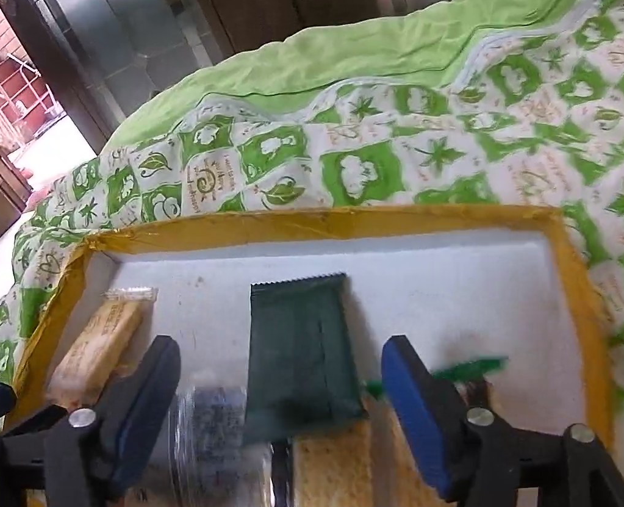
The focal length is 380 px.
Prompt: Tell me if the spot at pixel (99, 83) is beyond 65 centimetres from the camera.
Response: yes

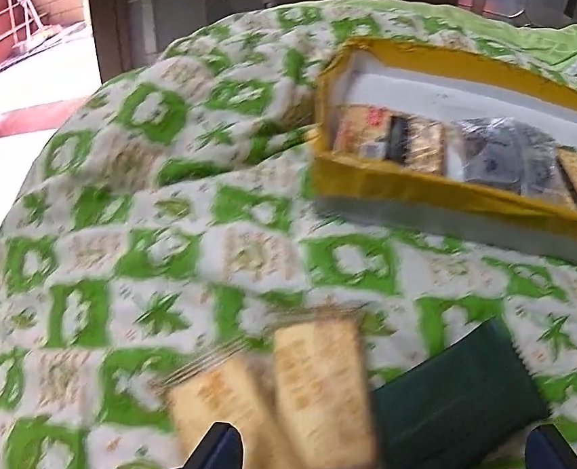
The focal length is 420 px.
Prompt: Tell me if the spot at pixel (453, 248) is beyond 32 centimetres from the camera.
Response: no

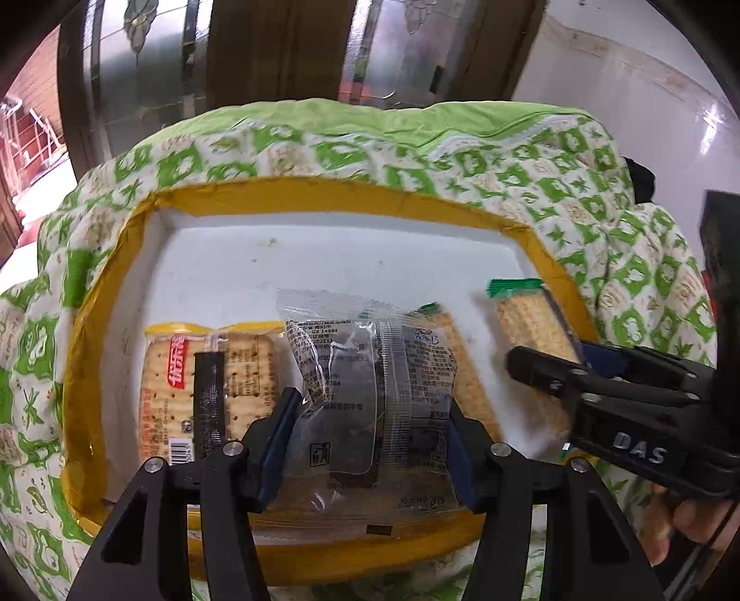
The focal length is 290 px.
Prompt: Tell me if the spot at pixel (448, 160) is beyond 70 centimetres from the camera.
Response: no

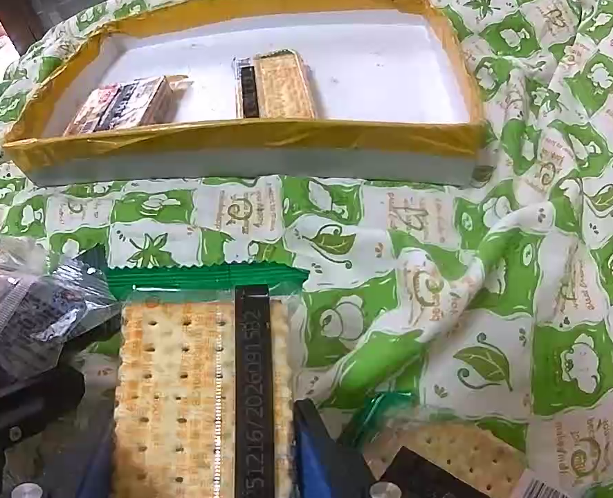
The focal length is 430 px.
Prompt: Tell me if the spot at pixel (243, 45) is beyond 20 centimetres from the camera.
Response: yes

